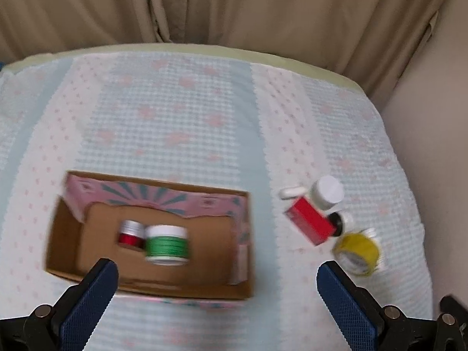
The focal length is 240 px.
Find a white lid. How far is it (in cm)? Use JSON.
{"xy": [159, 230], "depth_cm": 35.3}
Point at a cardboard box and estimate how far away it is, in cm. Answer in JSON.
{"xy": [76, 244], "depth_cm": 35.9}
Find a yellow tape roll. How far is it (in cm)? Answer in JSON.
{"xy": [356, 251], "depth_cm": 37.2}
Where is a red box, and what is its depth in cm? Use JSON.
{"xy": [317, 228], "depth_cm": 41.8}
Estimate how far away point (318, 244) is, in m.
0.431
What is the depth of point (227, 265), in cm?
40.0
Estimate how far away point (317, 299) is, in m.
0.391
